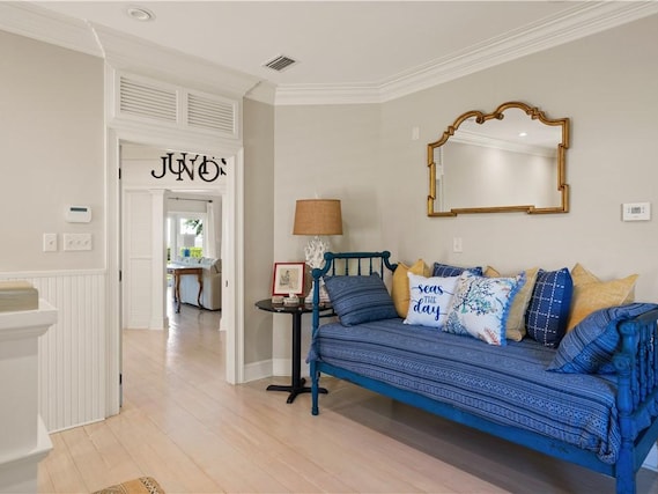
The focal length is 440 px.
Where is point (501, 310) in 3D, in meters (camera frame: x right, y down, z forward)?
(0.98, 0.36, 2.44)

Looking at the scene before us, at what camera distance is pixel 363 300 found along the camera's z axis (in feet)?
10.1

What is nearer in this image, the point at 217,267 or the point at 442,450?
the point at 442,450

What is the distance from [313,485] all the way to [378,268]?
6.48 ft

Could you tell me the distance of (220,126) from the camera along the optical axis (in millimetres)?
3580

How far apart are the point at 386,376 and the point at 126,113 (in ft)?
8.13

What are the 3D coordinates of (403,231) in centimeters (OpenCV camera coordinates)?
(64, -13, 372)

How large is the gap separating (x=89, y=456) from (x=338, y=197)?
2595mm

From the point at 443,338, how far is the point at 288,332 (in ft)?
5.79

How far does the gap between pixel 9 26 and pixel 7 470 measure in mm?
2896

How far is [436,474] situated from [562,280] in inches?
49.4

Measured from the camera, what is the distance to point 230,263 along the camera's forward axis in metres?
3.76

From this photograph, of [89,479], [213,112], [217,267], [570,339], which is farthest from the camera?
[217,267]

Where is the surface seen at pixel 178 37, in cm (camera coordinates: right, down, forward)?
(-99, -138, 292)

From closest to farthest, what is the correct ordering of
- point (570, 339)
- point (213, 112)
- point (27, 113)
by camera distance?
point (570, 339) < point (27, 113) < point (213, 112)

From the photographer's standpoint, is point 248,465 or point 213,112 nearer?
point 248,465

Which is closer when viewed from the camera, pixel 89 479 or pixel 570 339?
pixel 570 339

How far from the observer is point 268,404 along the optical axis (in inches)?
128

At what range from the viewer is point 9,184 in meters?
2.66

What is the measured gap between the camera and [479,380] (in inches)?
83.3

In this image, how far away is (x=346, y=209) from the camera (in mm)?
3942

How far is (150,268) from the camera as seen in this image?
5940 millimetres

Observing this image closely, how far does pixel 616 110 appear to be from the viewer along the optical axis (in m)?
2.45
